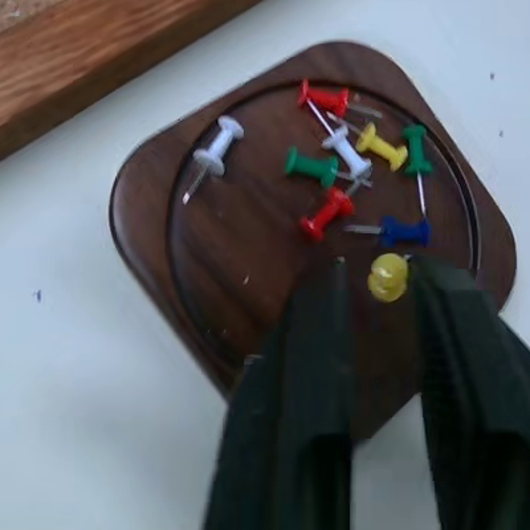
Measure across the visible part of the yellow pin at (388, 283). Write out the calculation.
Real span ≈ 1.1 cm
Edge pixels: (388, 253), (388, 302)
Span in the image = 302 - 253 = 49 px
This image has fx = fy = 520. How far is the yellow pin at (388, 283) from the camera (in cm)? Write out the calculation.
Depth = focal length * real span / span in the image = 520 * 1.1 / 49 = 11.7 cm
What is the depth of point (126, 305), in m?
0.12
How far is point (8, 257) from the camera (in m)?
0.12
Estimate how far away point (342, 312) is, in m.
0.08
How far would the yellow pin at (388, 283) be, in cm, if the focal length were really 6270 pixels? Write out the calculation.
Depth = focal length * real span / span in the image = 6270 * 1.1 / 49 = 140.8 cm
